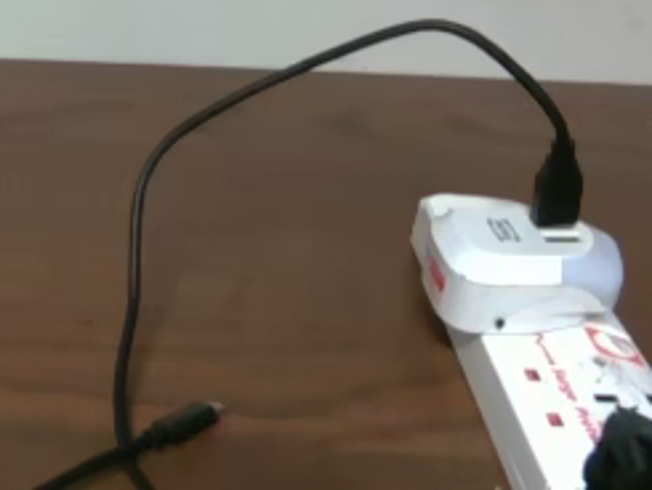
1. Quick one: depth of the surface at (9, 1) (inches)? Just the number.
21.6
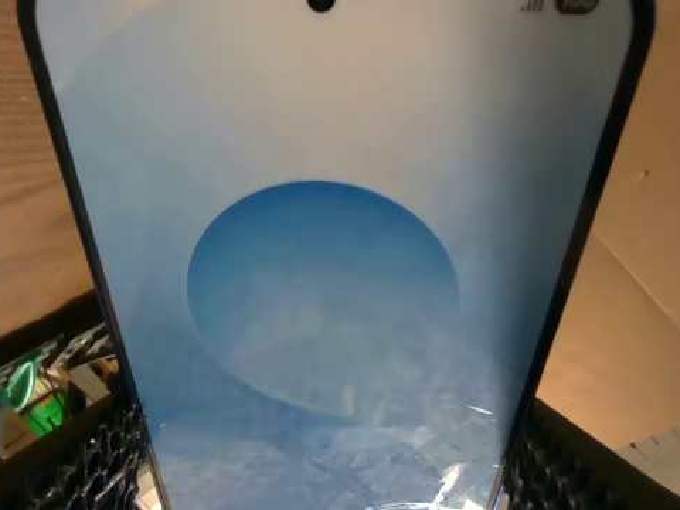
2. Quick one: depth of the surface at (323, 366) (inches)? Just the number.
3.2
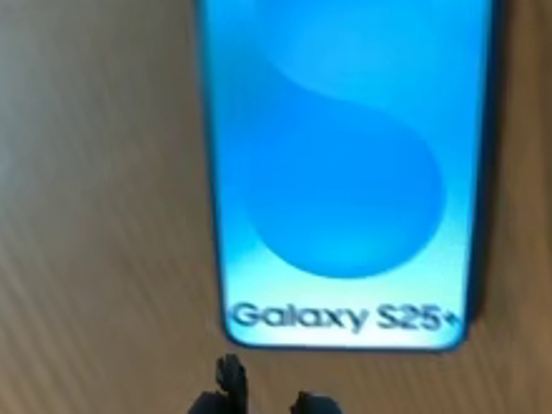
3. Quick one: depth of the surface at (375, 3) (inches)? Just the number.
8.0
